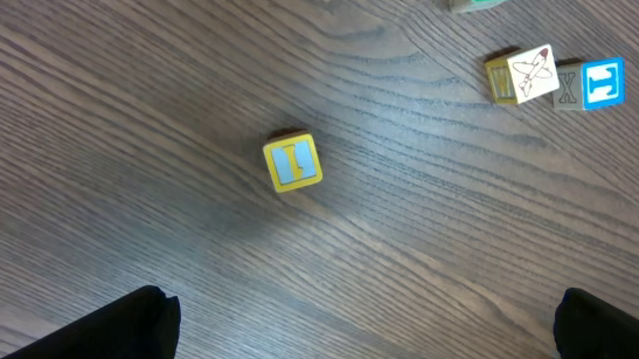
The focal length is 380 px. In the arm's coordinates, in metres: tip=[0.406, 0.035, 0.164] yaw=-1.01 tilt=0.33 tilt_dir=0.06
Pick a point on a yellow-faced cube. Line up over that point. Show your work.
Yellow-faced cube: pixel (290, 152)
Going straight down, the gripper lands at: (312, 183)
Error right in the image ≈ -0.014 m
Error up in the image ≈ 0.025 m
Image right, in the arm's axes = (cos(yaw), sin(yaw)) = (cos(-1.01), sin(-1.01)) = (0.532, -0.847)
Image up, in the arm's axes = (-sin(yaw), cos(yaw)) = (0.847, 0.532)
Move = error right × image right + error up × image up = -0.014 × (0.532, -0.847) + 0.025 × (0.847, 0.532) = (0.014, 0.025) m
Target = tip + move = (0.406, 0.035) + (0.014, 0.025) = (0.420, 0.060) m
Distance to move = √(0.014² + 0.025²) = 0.029 m
Lined up already (within 0.02 m)? 0.029 ≥ 0.02, so no
